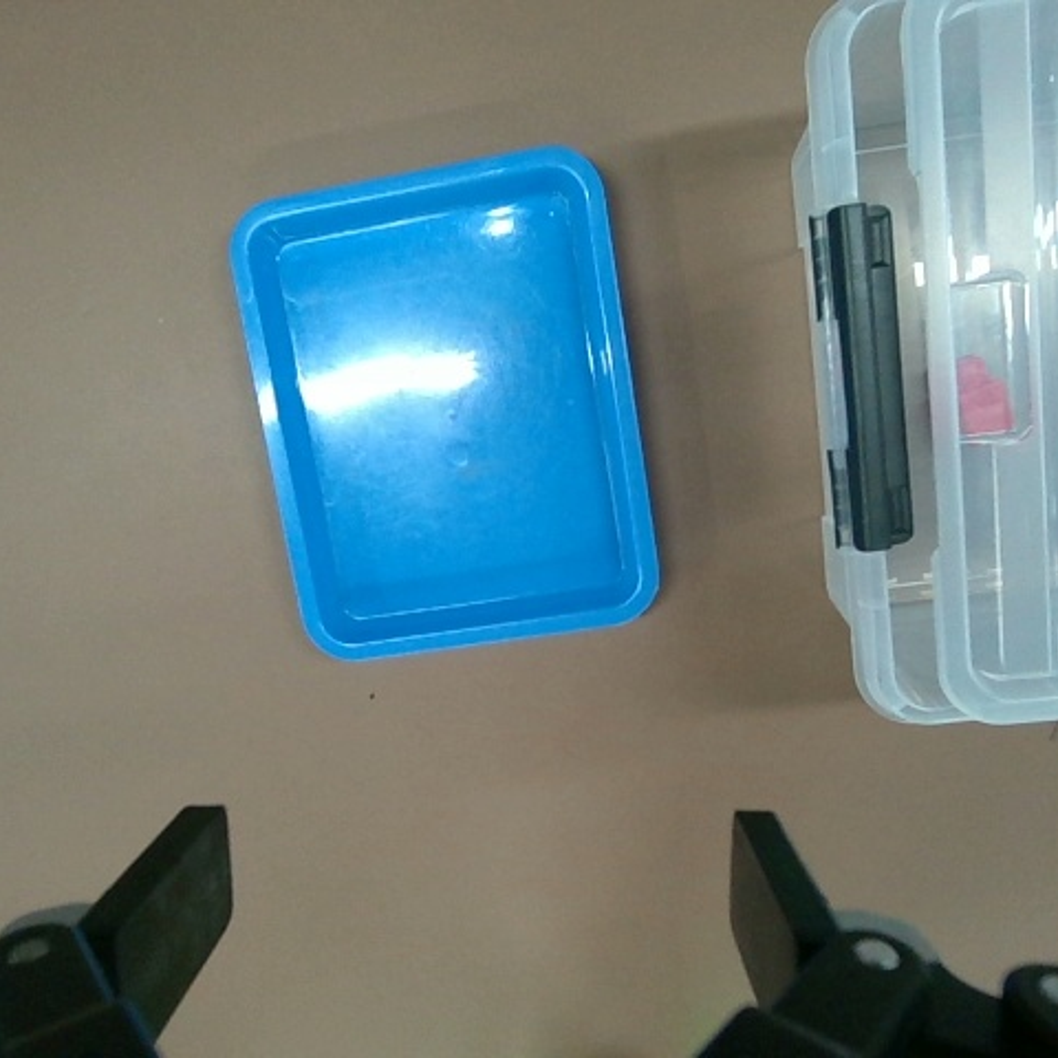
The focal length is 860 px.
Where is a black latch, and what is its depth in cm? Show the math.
Pixel: (851, 241)
Endpoints: (849, 206), (875, 549)
Apparent size = sqrt((875 - 849)^2 + (549 - 206)^2) = 344 px
Physical size: about 17.5 cm
Distance from the camera = focal length * physical size / apparent size = 860 * 17.5 / 344 = 43.8 cm
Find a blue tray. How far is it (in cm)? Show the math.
Pixel: (435, 331)
Endpoints: (408, 174), (490, 639)
Apparent size = sqrt((490 - 408)^2 + (639 - 174)^2) = 472 px
Physical size: about 32.8 cm
Distance from the camera = focal length * physical size / apparent size = 860 * 32.8 / 472 = 59.8 cm
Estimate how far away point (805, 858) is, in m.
0.67
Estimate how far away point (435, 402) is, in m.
0.63
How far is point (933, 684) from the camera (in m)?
0.48
